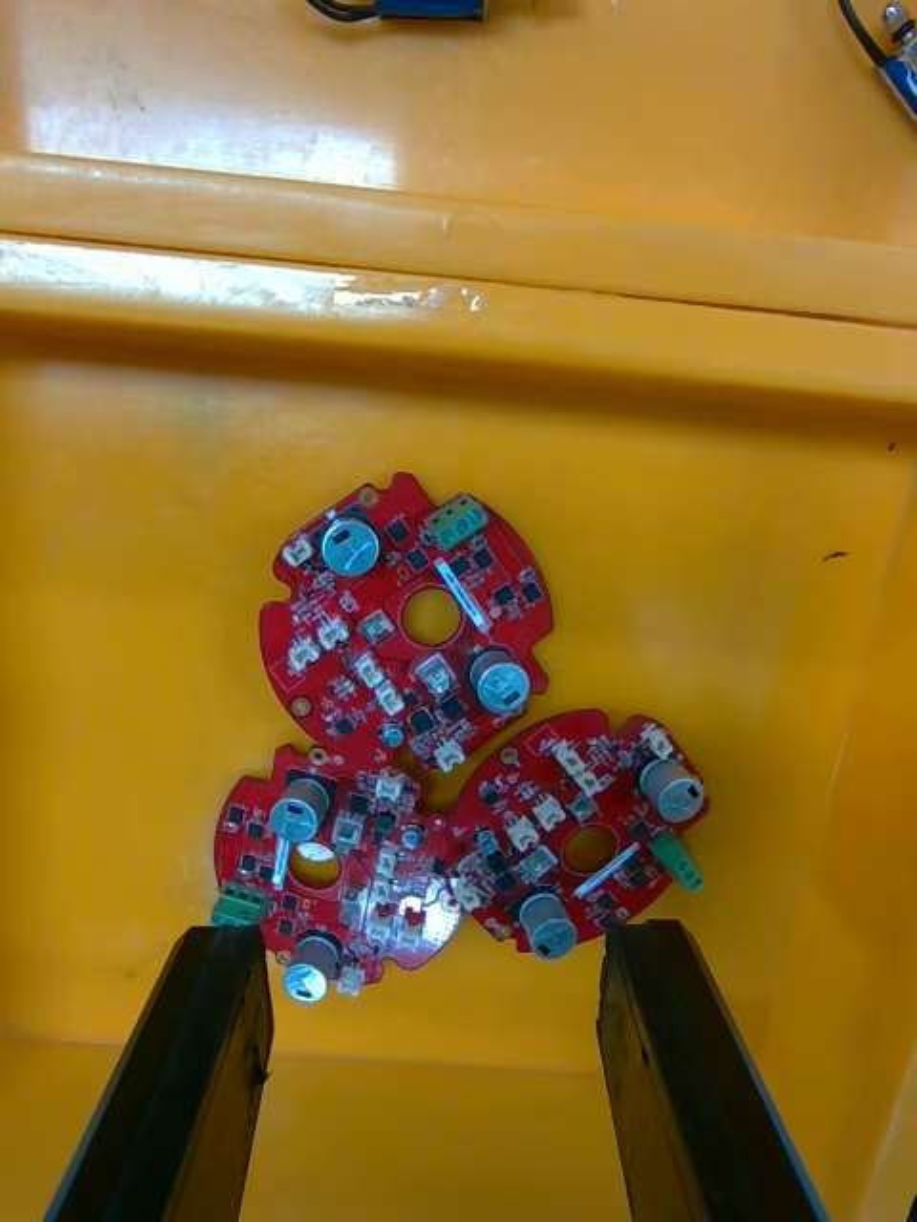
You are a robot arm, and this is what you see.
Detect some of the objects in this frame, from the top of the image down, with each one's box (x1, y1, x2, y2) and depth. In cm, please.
- red circuit board: [260, 474, 552, 771], 23.4 cm
- red circuit board: [449, 710, 697, 951], 25.0 cm
- red circuit board: [214, 747, 460, 991], 26.1 cm

